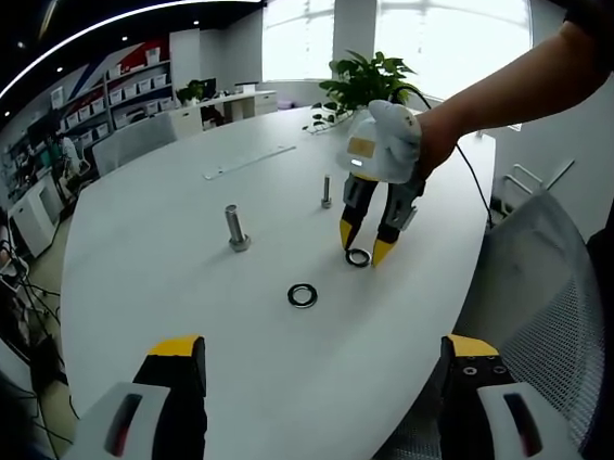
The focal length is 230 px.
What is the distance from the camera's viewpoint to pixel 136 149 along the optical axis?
85.9 cm

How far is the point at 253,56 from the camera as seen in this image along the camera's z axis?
3261 millimetres

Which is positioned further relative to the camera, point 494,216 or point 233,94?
point 233,94

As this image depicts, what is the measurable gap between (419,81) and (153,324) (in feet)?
8.871

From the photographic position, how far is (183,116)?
2.127m

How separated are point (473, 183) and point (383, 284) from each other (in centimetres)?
50.3

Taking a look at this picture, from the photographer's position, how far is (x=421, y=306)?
0.789 ft

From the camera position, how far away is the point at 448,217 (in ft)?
1.266

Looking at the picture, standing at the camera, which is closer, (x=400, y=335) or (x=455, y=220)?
(x=400, y=335)

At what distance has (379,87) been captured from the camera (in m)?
0.738

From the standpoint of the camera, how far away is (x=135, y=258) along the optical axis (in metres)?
0.309

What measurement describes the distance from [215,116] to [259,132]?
2825 millimetres

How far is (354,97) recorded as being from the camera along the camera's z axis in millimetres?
762

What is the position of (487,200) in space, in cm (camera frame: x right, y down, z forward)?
(46.0, -8.3, 45.2)

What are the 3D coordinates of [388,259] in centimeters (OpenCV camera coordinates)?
(11.4, 4.1, 30.4)

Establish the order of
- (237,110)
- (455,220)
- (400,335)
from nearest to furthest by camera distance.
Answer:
(400,335) → (455,220) → (237,110)

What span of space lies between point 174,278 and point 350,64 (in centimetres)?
93.6

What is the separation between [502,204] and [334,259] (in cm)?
136.9

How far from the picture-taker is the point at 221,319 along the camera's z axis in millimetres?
234

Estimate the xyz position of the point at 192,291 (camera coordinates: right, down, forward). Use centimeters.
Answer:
(-14.9, 7.8, 26.4)

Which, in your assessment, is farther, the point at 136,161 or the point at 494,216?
the point at 494,216

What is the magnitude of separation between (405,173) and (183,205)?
42.3cm

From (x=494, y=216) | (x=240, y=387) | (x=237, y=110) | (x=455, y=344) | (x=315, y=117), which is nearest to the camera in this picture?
(x=455, y=344)
